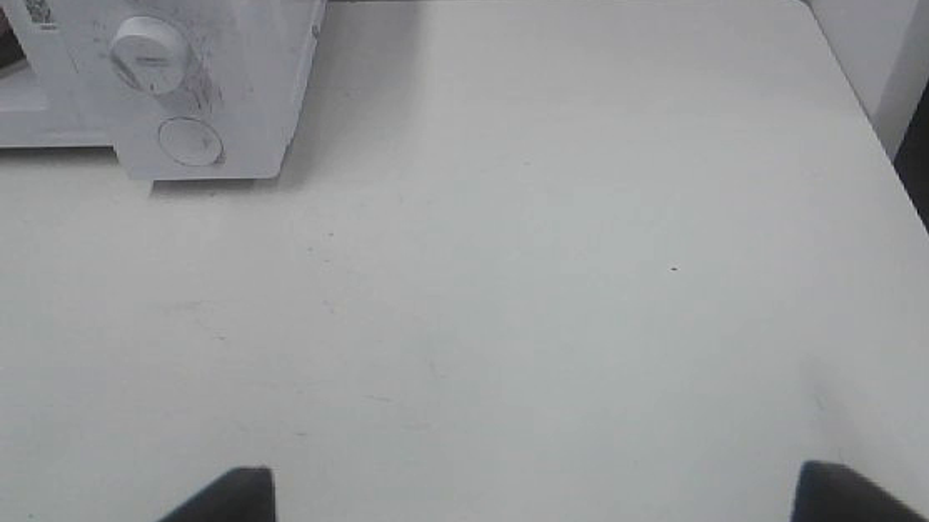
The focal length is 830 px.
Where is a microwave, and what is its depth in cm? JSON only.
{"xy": [234, 40], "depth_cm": 44.7}
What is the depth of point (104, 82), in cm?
46.3
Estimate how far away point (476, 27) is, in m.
0.67
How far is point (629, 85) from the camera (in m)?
0.62
